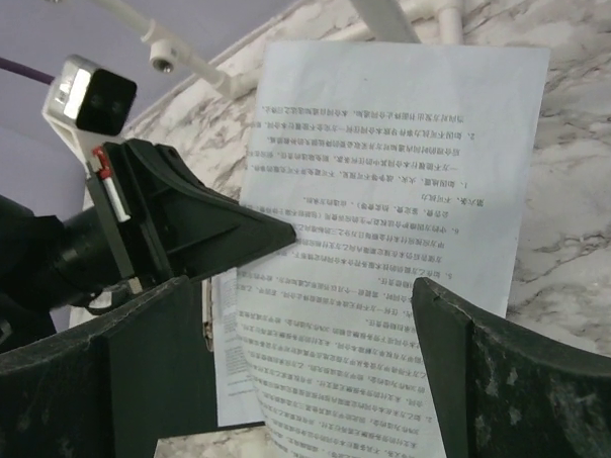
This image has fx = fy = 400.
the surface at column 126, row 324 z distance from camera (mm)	101
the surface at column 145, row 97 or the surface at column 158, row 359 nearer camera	surface at column 158, row 359
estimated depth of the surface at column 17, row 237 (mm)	247
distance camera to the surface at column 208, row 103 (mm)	736
